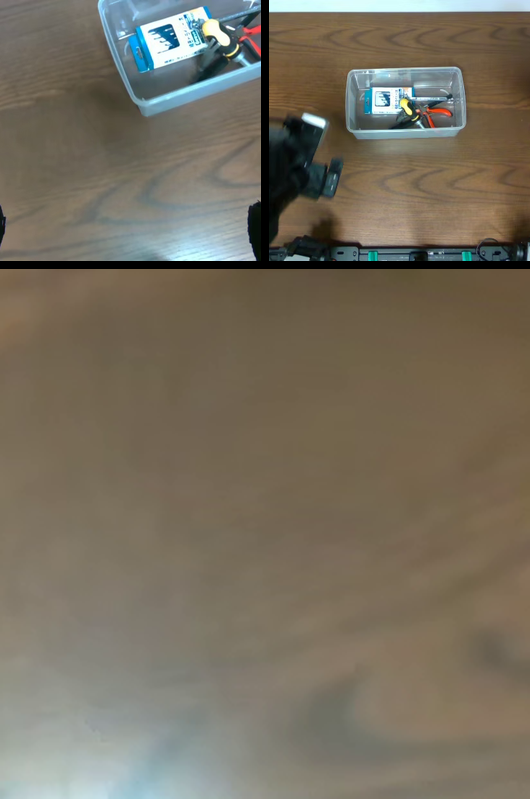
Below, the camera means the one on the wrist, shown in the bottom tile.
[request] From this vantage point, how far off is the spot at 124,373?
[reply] 35.0 cm.
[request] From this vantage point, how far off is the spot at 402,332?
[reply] 35.9 cm.
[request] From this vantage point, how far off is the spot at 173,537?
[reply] 35.0 cm.
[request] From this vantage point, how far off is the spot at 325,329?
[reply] 35.6 cm.
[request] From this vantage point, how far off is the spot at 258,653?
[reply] 35.2 cm.
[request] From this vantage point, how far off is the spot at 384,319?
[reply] 35.8 cm.
